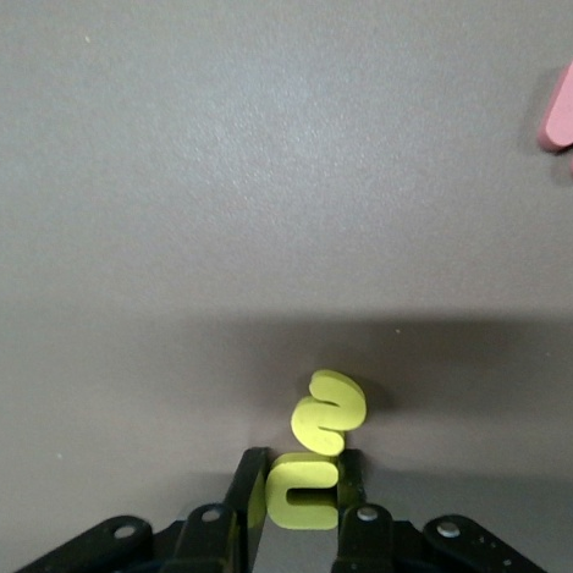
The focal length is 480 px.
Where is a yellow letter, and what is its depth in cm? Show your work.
Pixel: (310, 510)
Edge pixels: (301, 528), (303, 452)
Size in pixels = √((303 - 301)² + (528 - 452)²) = 76 px
True size ≈ 2.3 cm
Depth = focal length · true size / size in pixels = 480 · 2.3 / 76 = 14.5 cm
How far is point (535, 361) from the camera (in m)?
0.147
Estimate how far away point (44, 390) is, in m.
0.160
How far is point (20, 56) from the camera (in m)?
0.147
